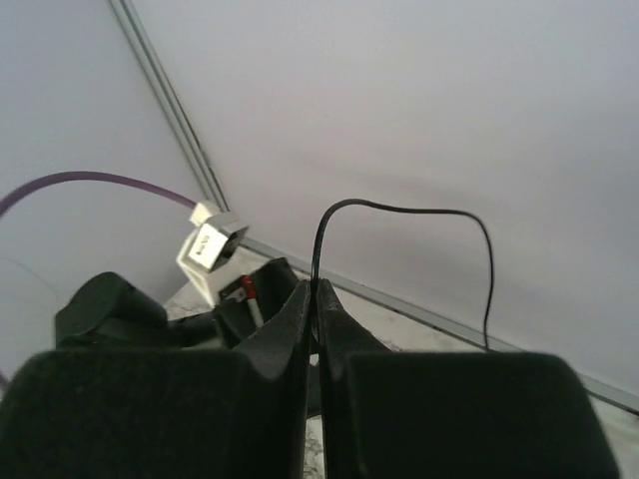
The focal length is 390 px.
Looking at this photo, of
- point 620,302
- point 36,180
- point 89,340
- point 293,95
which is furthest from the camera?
point 36,180

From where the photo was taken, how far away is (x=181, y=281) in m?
0.980

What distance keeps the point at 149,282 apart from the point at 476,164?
0.750 metres

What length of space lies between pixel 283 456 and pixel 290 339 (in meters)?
0.030

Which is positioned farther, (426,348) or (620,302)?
(426,348)

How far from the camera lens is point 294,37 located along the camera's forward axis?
1.771 ft

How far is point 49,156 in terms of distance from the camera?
678 millimetres

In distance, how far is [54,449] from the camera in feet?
0.095

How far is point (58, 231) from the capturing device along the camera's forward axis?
0.722 metres

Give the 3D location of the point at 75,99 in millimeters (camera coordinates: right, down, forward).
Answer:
(-435, -252, 686)

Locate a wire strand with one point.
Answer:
(317, 261)

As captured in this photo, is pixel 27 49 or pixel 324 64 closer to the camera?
pixel 324 64

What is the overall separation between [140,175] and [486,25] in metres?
0.700

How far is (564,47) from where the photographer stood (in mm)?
364

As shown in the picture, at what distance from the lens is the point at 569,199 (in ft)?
1.498

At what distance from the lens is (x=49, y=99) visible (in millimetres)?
655

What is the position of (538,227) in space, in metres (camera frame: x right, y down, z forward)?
(0.282, -0.019, 0.507)

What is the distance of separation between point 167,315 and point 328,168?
1.354 ft
